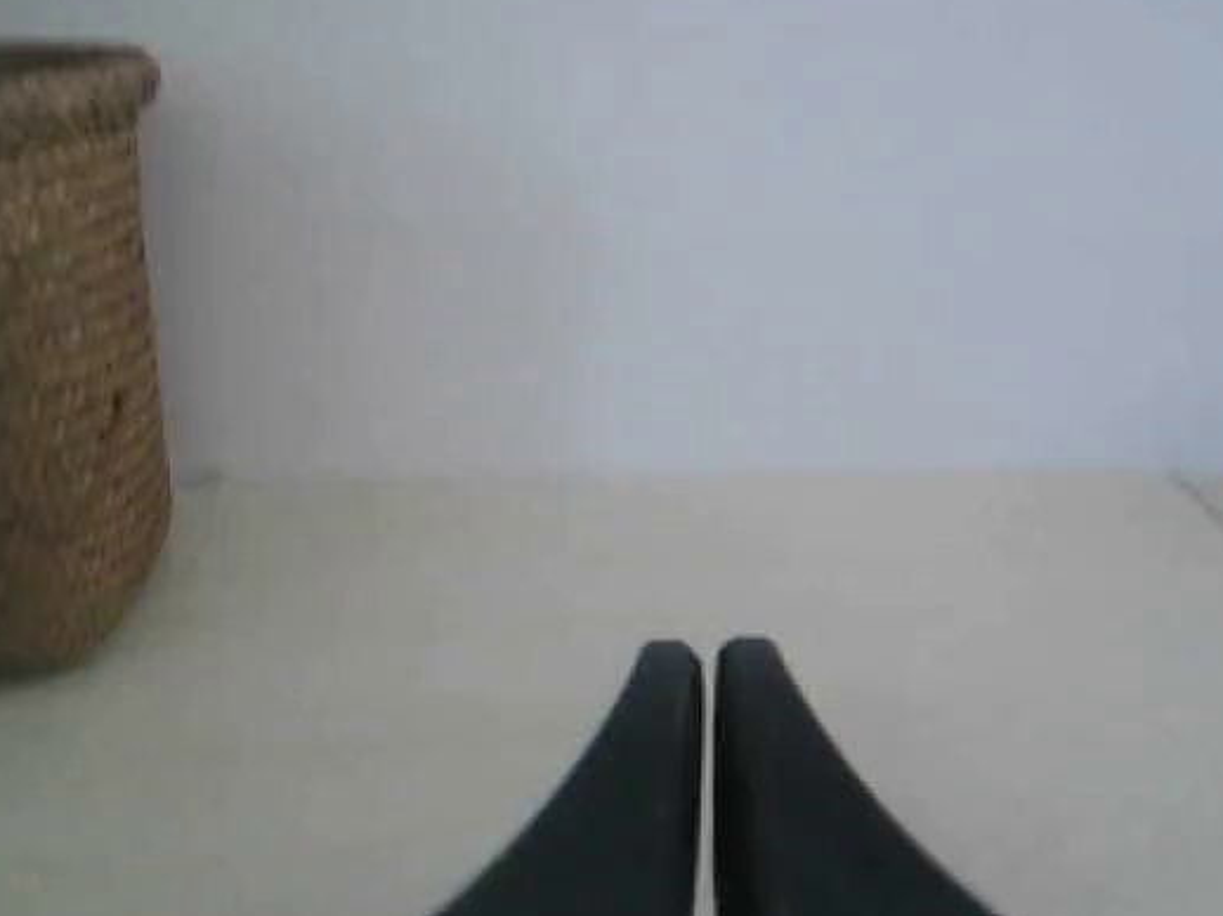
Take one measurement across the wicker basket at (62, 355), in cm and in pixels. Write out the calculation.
Real span: about 28.8 cm
Opposite edges: (72, 43), (72, 664)
Span in the image = 664 - 43 = 621 px
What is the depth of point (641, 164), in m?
0.621
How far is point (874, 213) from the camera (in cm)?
64.2
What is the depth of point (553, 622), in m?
0.561
